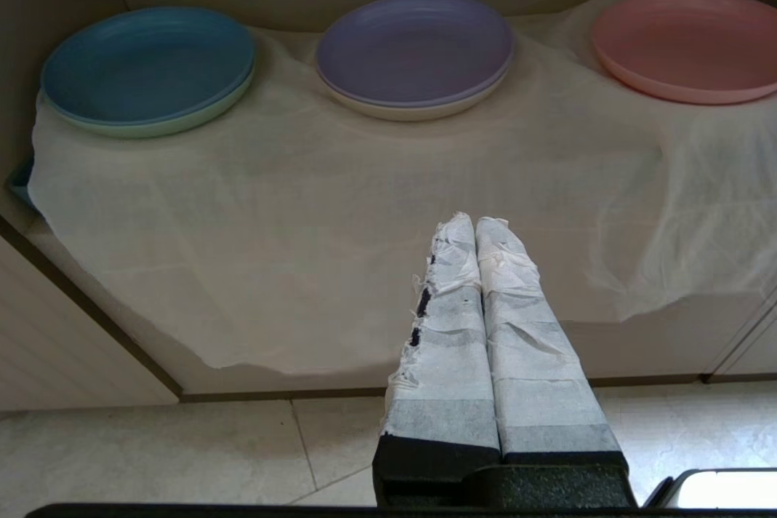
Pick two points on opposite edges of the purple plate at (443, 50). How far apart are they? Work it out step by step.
Real size ≈ 20.3 cm
Opposite edges: (317, 50), (512, 50)
Size in the image = 512 - 317 = 195 px
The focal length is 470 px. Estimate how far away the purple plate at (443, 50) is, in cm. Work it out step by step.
Depth = focal length · real size / size in the image = 470 · 20.3 / 195 = 48.9 cm
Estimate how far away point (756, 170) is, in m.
0.430
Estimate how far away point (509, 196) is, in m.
0.421
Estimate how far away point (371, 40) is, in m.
0.513
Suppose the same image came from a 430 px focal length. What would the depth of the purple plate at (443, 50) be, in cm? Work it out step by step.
Depth = focal length · real size / size in the image = 430 · 20.3 / 195 = 44.8 cm
